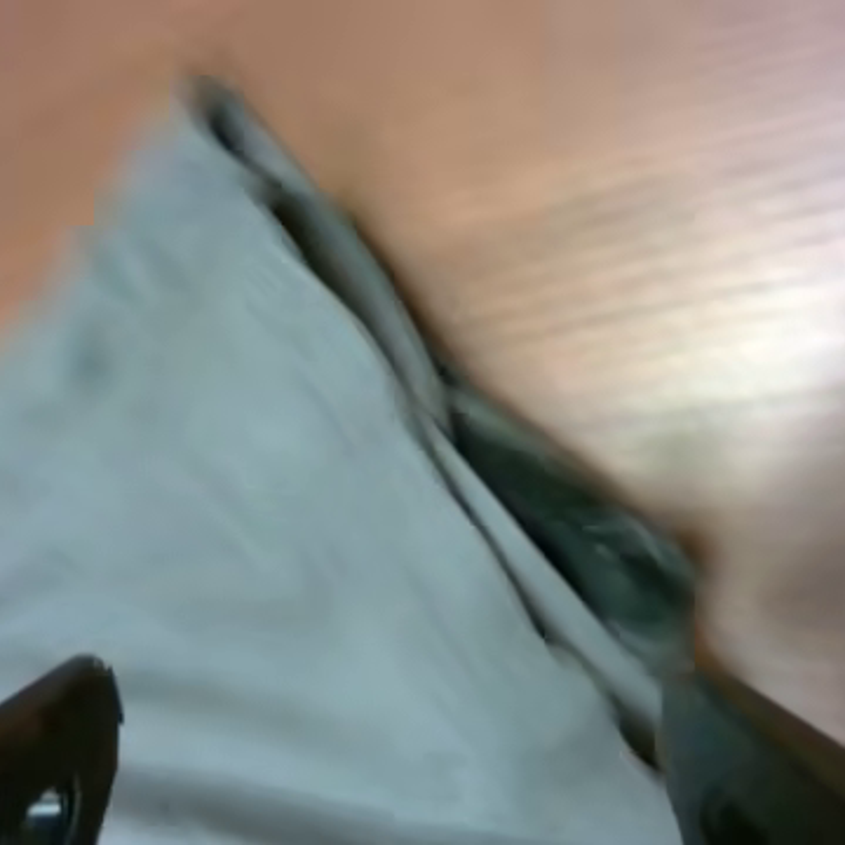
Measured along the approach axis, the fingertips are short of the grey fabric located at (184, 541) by 19.4 cm.
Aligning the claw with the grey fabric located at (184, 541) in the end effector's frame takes 8.6 cm to the left and 10.6 cm down.
